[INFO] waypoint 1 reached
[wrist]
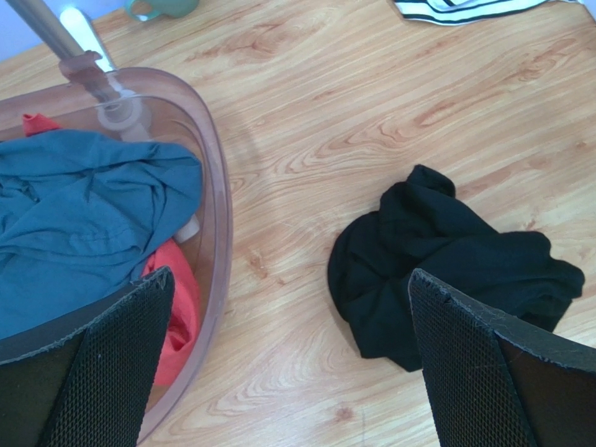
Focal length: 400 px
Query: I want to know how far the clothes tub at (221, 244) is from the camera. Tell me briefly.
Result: It's about 319 millimetres away.
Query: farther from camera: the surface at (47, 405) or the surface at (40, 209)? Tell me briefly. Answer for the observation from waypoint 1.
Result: The surface at (40, 209) is farther.
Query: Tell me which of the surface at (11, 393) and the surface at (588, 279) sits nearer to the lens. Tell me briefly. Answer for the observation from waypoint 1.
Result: Looks like the surface at (11, 393).
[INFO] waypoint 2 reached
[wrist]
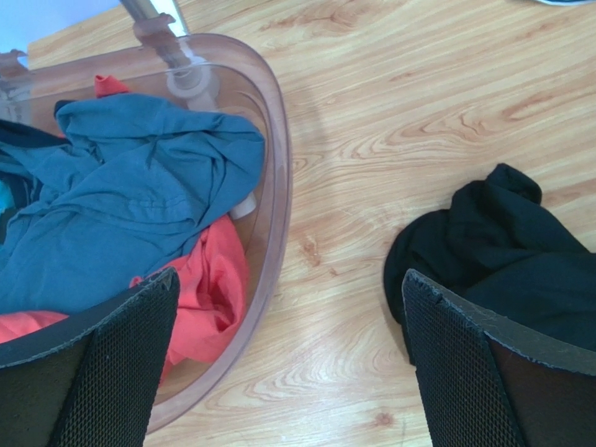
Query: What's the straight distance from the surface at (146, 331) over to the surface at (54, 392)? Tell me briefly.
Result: Looks like 44 millimetres.
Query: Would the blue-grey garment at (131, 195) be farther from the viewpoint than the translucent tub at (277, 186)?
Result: yes
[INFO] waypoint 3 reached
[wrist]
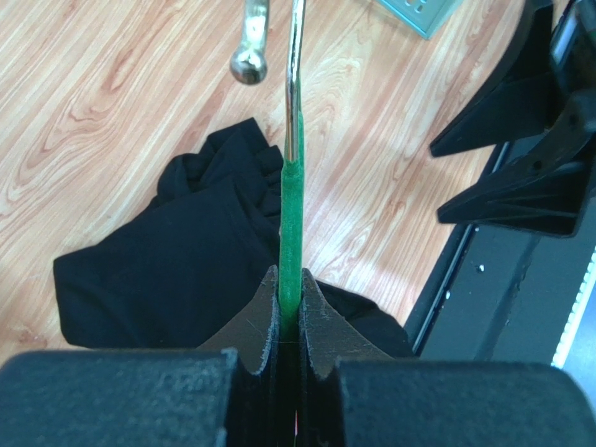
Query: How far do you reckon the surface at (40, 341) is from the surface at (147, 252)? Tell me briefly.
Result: I get 128 millimetres.
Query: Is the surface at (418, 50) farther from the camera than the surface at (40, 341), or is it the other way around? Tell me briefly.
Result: The surface at (418, 50) is deeper.
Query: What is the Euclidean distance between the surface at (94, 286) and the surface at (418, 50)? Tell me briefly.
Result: Roughly 392 millimetres.
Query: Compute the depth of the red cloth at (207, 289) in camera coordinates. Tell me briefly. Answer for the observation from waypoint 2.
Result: 352 millimetres, roughly.
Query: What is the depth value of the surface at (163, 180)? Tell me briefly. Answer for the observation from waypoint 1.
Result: Its depth is about 405 millimetres.
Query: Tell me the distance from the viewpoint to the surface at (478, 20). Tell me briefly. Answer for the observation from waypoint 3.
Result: Somewhere near 441 millimetres.
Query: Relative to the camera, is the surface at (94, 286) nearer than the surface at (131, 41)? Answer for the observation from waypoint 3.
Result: yes
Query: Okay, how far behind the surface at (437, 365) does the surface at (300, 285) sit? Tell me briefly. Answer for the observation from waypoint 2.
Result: That's about 297 millimetres.
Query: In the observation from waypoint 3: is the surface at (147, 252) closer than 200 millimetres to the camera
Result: no
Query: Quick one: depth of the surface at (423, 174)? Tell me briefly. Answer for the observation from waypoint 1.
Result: Estimated at 397 millimetres.
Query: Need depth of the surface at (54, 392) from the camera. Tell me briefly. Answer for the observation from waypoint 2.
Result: I'd estimate 71 millimetres.
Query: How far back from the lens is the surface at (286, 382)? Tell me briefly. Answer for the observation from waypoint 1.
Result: I'd estimate 397 millimetres.
